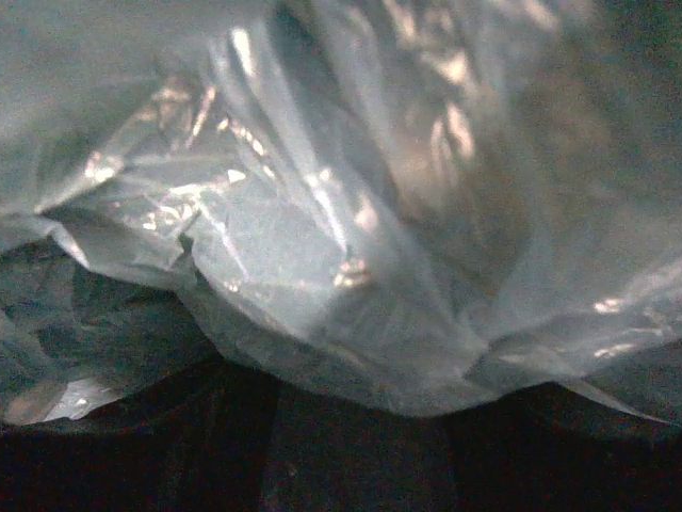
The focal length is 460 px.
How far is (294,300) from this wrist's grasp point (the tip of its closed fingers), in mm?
75

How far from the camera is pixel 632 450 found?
4.1cm

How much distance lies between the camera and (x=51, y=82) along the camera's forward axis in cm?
7.8

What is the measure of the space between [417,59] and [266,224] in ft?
0.111

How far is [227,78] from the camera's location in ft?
0.229

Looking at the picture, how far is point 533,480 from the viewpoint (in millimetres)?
62

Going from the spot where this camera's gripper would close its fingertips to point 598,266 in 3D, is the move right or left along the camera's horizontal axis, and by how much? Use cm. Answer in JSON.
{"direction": "right", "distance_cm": 3.6}

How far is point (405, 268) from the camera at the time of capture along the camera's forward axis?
0.072 m

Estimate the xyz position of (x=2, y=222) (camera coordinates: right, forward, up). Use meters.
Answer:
(-0.059, 0.084, 0.006)

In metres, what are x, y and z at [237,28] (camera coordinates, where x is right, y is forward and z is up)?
(-0.015, 0.068, 0.033)

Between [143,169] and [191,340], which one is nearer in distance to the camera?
[143,169]

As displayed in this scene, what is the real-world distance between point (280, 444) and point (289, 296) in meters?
0.045

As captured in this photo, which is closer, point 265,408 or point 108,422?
point 108,422

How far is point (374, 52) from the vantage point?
0.067 metres

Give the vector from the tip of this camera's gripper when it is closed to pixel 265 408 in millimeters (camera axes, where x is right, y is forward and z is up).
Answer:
(-23, -45, -12)

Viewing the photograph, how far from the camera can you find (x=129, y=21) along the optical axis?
73 mm

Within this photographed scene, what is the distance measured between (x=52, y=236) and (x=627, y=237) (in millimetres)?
99

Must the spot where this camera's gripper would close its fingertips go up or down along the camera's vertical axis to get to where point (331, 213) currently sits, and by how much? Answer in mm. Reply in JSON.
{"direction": "up", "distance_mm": 28}

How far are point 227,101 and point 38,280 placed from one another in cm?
5.7

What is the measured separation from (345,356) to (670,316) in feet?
0.192

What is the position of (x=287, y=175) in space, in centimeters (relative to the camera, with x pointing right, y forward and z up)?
(-0.8, 7.1, 1.2)

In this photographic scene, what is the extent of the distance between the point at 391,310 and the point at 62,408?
9.8 cm

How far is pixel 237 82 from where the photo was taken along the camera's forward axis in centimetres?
7.0

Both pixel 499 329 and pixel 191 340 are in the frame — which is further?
pixel 191 340

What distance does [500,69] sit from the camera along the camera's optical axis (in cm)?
6.6
